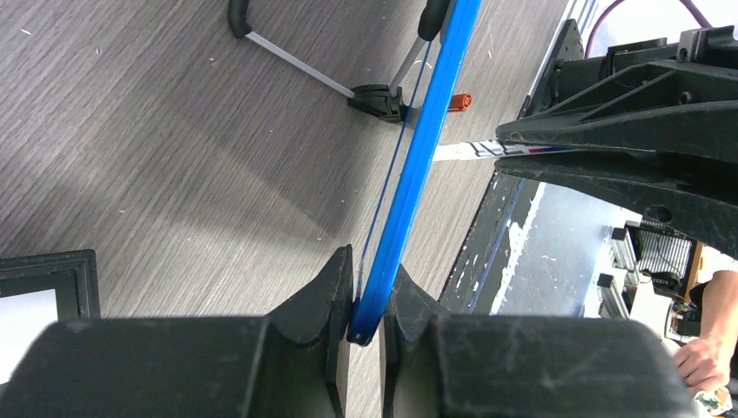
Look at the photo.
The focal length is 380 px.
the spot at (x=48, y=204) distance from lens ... 17.1 cm
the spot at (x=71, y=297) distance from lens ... 16.5 cm
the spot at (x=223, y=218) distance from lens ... 22.8 cm
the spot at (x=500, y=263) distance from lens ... 47.8 cm
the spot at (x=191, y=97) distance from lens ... 20.8 cm
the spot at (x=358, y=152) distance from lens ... 29.7 cm
